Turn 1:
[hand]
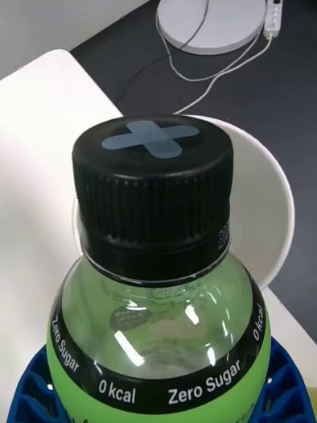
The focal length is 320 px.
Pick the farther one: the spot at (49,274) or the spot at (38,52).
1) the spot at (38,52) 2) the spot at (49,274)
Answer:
1
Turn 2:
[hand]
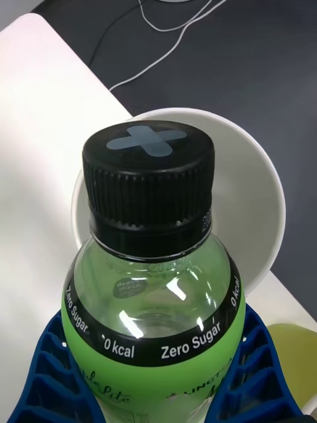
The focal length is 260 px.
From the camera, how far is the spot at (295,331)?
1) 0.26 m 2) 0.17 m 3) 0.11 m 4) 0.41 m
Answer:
4
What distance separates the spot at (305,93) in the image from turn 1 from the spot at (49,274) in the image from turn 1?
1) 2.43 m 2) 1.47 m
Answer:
2
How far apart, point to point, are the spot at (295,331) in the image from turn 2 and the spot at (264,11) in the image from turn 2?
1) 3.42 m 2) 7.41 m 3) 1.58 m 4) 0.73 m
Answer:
3
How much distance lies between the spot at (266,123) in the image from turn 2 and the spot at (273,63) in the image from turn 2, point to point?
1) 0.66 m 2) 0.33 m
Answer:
2
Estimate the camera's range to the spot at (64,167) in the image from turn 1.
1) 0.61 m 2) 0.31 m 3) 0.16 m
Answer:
1
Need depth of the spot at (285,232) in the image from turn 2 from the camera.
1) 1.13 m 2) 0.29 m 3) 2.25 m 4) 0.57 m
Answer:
1
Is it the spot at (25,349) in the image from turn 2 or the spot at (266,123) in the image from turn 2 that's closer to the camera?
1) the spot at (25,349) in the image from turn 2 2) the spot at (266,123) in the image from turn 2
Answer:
1
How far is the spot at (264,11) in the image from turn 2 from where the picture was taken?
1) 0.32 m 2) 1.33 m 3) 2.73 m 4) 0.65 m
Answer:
2
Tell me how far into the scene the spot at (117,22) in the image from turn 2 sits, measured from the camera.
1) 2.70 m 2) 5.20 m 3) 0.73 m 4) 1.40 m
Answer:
4
